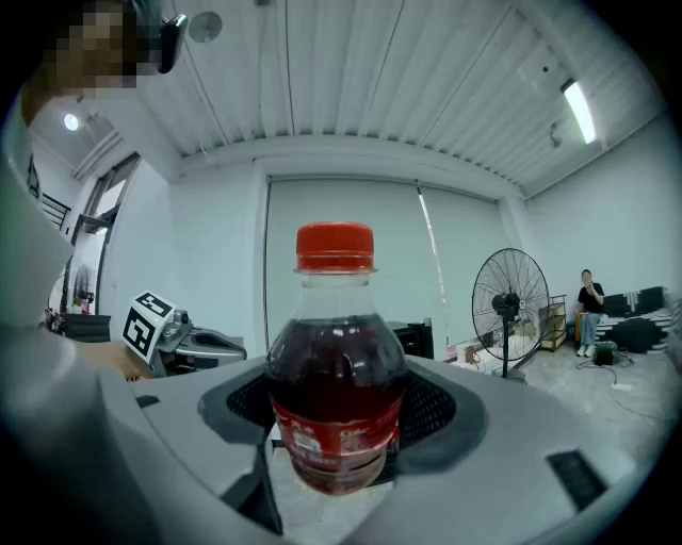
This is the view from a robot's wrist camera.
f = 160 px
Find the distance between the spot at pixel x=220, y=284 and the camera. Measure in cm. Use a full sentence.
The distance from the camera to the spot at pixel x=220, y=284 is 107.6 centimeters.
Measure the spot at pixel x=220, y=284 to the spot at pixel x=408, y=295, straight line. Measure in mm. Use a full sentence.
The distance from the spot at pixel x=220, y=284 to the spot at pixel x=408, y=295 is 1611 millimeters.
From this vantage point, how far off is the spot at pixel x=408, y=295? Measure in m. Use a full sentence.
The spot at pixel x=408, y=295 lies at roughly 1.426 meters from the camera.
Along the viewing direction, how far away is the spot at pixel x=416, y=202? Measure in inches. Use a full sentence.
The spot at pixel x=416, y=202 is at a depth of 64.7 inches.
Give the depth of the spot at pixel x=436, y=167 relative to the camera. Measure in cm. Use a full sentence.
The camera is separated from the spot at pixel x=436, y=167 by 153.1 centimeters.
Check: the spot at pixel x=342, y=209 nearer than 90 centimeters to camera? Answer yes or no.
No.
